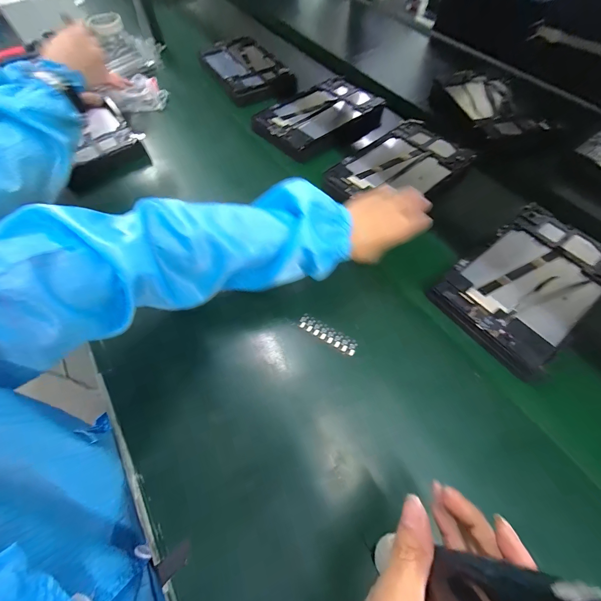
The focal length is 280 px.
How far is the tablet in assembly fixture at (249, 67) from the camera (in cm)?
67.7
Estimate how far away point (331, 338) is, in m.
0.358
